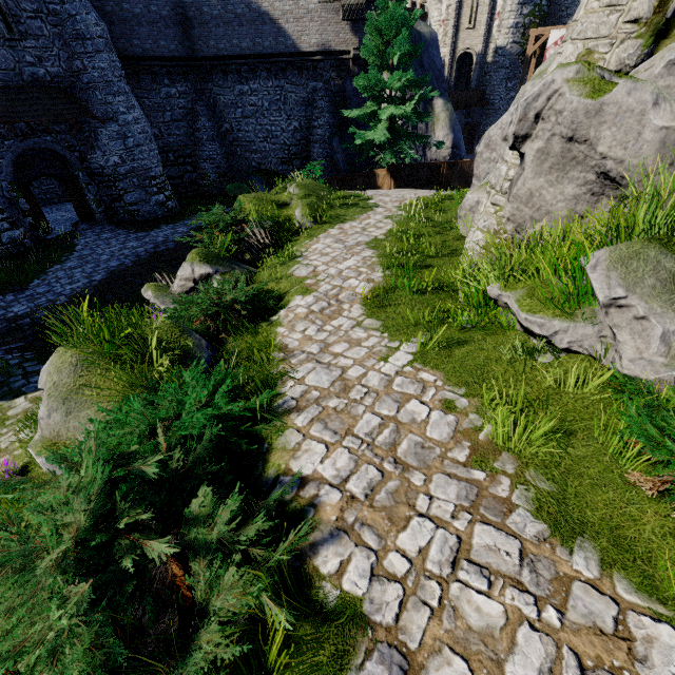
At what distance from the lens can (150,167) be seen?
20.0m

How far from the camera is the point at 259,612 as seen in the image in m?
2.25

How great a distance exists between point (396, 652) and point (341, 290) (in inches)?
228

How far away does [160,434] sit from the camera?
3.45 m

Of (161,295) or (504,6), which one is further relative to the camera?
(504,6)

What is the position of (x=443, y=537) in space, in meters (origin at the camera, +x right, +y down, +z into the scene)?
(0.85, 1.60, 2.70)

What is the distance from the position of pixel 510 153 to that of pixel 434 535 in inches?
269

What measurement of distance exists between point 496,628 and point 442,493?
1.04 m

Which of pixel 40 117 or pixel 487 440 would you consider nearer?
pixel 487 440

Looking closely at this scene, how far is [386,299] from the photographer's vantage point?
6.77 m

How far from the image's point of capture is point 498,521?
2.80m

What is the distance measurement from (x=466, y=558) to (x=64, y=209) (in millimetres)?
29857

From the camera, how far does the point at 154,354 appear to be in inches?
193

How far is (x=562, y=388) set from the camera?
3.95 meters

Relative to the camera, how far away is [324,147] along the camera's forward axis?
2292cm

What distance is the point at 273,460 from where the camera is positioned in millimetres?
3627

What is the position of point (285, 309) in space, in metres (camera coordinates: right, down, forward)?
(-1.03, -0.55, 6.68)

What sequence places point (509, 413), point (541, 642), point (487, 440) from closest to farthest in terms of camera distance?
point (541, 642), point (487, 440), point (509, 413)

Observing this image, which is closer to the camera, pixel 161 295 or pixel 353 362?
pixel 353 362

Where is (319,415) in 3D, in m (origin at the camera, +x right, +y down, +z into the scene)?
(-0.22, 0.93, 4.04)

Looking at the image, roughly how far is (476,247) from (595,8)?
3.86 meters

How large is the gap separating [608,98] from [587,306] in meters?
2.67

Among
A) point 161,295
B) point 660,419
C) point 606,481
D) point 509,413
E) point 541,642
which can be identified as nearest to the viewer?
point 541,642
